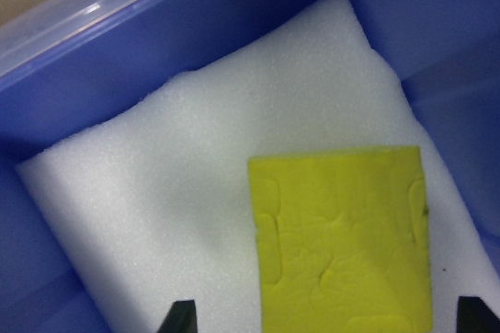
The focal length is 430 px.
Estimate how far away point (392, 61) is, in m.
0.20
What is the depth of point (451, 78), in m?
0.16
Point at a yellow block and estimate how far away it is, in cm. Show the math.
Location: (338, 248)
Endpoints: (258, 253), (429, 239)
Apparent size = sqrt((429 - 258)^2 + (253 - 239)^2) = 172 px
Physical size ≈ 5.6 cm
Depth = focal length * physical size / apparent size = 430 * 5.6 / 172 = 14.0 cm
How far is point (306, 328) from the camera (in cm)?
13.9
